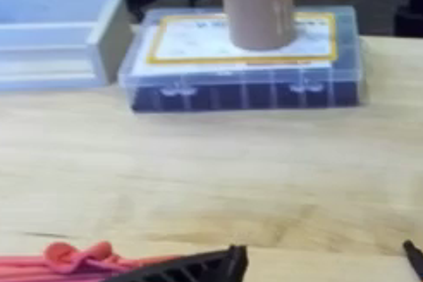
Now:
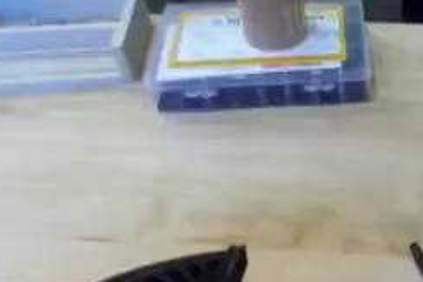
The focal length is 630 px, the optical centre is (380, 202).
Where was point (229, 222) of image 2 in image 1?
[202, 219]
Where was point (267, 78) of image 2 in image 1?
[251, 76]
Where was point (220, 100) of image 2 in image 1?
[200, 100]
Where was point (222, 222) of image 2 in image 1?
[194, 219]
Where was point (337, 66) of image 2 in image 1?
[327, 66]
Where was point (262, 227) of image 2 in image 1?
[239, 225]
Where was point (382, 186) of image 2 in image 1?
[373, 186]
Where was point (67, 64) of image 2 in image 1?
[39, 64]
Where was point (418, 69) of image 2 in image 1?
[412, 77]
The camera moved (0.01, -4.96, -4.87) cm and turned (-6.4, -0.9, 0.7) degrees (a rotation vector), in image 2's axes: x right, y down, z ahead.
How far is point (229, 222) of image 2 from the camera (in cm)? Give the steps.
In image 1: (202, 219)
Lens distortion: small
Without the rotation = (202, 219) rotated by (6.4, 0.9, -0.7) degrees = (212, 151)
Disparity in y = 151 - 222 = -71 px
Pixels from centre = 151 - 202 = -51 px
Depth = (focal length × move down - pixels from centre × move ahead) / disparity = (630 × (-4.96) - (-51) × (-4.87)) / (-71) = (-3124.8 - 248.37) / (-71) = -3373.17 / (-71) = 47.5 cm
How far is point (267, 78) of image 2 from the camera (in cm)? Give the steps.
In image 1: (251, 76)
Lens distortion: small
Without the rotation = (251, 76) rotated by (6.4, 0.9, -0.7) degrees = (256, 3)
Disparity in y = 3 - 78 = -75 px
Pixels from centre = 3 - 202 = -199 px
Depth = (focal length × move down - pixels from centre × move ahead) / disparity = (630 × (-4.96) - (-199) × (-4.87)) / (-75) = (-3124.8 - 969.13) / (-75) = -4093.93 / (-75) = 54.6 cm
